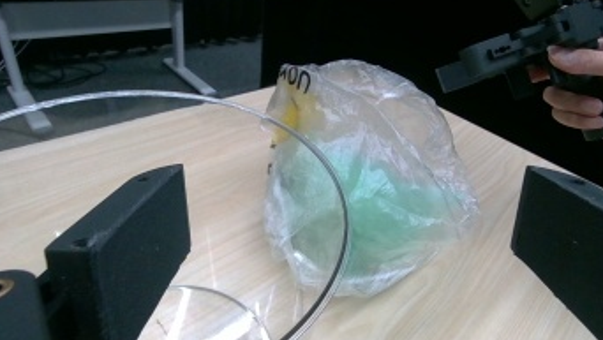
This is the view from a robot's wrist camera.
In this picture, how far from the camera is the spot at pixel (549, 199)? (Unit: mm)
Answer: 84 millimeters from the camera.
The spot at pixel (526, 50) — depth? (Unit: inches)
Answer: The camera is 11.4 inches from the spot at pixel (526, 50).
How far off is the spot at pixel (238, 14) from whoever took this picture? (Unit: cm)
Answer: The camera is 260.7 centimeters from the spot at pixel (238, 14).
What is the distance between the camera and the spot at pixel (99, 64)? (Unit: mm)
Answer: It's about 2093 millimeters away.
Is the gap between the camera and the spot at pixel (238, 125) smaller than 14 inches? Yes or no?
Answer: yes
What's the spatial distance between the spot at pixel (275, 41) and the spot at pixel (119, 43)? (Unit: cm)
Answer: Somewhere around 115.7 centimeters.
